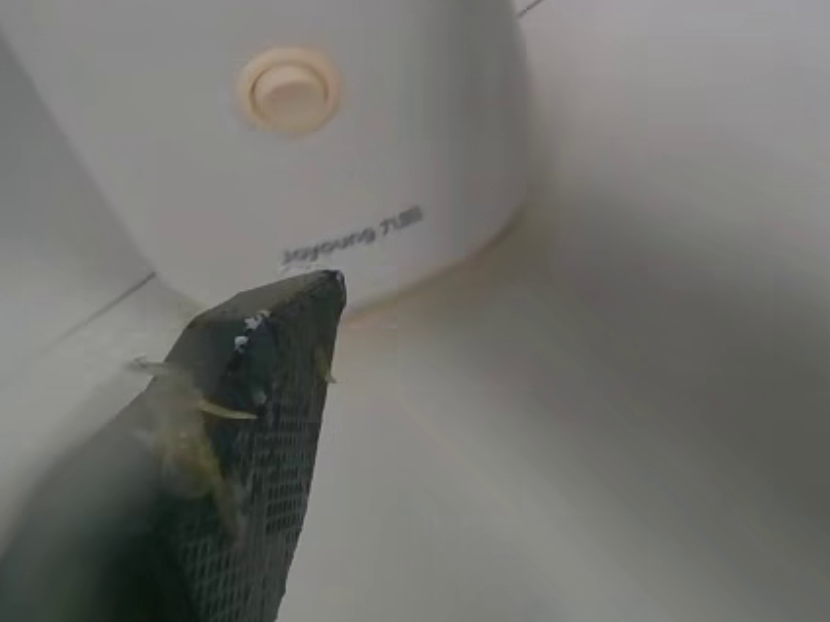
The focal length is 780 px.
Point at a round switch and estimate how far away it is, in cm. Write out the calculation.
Pixel: (290, 87)
Opposite edges: (239, 90), (337, 90)
Size in the image = 337 − 239 = 98 px
Physical size ≈ 2.2 cm
Depth = focal length × physical size ÷ size in the image = 780 × 2.2 ÷ 98 = 17.5 cm
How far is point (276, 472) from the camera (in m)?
0.07
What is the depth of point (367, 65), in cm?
17.9
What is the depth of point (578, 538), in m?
0.17
